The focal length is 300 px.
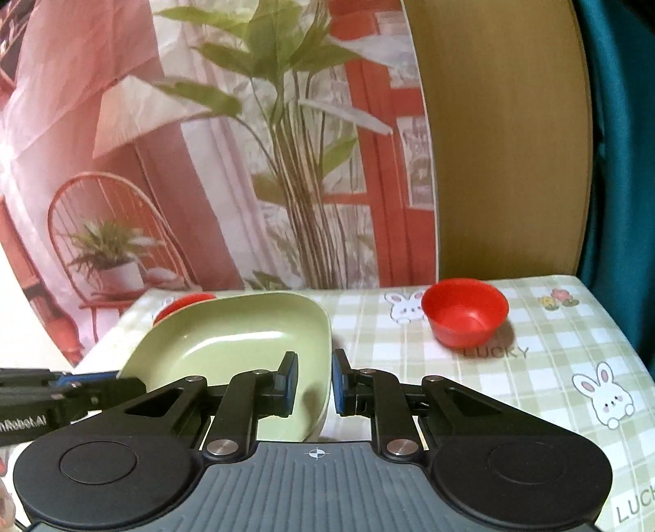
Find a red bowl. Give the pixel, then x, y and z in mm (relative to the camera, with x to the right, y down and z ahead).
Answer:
[467,313], at (218, 37, 397)

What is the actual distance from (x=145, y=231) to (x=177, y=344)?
0.497 m

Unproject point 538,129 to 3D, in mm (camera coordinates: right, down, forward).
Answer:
(359, -254, 340)

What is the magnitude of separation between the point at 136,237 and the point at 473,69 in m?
0.732

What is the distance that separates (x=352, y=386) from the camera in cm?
9.7

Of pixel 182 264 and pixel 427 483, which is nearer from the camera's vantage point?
pixel 427 483

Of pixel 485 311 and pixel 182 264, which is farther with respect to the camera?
pixel 182 264

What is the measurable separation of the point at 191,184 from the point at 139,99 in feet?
0.657

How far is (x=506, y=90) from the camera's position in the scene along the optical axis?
32.8 cm

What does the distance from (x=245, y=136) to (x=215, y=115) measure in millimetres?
65

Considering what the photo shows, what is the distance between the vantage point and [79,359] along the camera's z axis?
2.762 ft

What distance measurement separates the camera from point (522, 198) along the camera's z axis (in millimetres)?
415

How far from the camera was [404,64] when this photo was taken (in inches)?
13.28

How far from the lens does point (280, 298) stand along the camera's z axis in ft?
0.681

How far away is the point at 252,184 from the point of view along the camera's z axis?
0.502 m

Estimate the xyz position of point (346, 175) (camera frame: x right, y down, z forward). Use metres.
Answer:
(0.051, -0.179, 0.462)

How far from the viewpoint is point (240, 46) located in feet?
1.143

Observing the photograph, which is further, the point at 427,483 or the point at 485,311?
the point at 485,311
